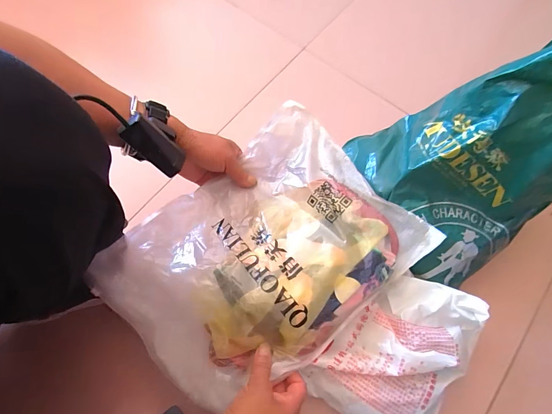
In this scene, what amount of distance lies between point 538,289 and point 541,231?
0.10 meters

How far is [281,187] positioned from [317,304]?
0.17m

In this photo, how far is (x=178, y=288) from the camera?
1.280ft

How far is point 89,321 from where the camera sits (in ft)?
1.73

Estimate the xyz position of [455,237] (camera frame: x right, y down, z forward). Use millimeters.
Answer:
(240, 41, 416)

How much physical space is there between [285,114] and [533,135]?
297 mm

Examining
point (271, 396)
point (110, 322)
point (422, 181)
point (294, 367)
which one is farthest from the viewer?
point (110, 322)

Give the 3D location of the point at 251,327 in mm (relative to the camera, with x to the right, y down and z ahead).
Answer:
(-29, 139, 361)

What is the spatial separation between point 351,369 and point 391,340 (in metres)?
0.06

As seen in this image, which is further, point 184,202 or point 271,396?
point 184,202

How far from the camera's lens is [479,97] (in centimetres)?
36.1

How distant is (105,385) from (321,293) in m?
0.41

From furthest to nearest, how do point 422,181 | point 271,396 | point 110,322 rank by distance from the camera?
point 110,322 → point 422,181 → point 271,396

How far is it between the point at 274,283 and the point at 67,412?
0.41 m

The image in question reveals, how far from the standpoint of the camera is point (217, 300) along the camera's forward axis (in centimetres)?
37.6

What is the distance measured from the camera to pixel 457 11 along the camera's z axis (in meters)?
1.12

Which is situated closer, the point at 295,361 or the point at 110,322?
the point at 295,361

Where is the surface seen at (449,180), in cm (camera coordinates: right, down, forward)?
(22.3, -3.4, 40.1)

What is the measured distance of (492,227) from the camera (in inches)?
16.30

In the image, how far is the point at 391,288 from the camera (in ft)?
1.40

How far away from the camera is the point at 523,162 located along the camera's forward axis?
36.4 cm

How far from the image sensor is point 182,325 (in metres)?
0.40
